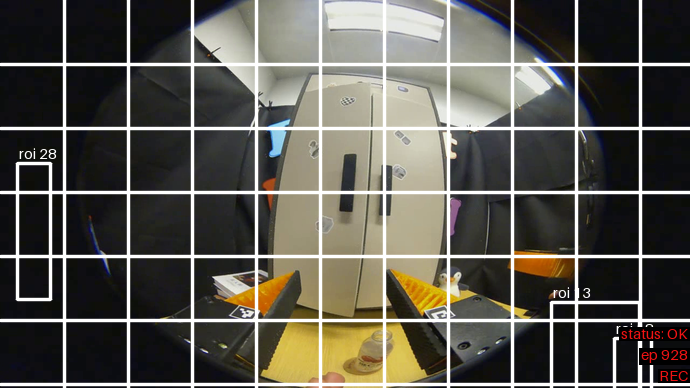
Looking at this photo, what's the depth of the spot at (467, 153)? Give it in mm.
1084

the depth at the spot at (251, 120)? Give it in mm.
1102

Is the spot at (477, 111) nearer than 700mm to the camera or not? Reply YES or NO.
NO

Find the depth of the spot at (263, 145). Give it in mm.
1164

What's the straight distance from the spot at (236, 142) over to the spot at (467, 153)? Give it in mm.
1704

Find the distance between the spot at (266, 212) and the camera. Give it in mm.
1105

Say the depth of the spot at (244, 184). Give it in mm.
1064

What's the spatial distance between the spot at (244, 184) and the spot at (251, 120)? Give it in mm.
589

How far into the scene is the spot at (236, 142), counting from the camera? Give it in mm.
977

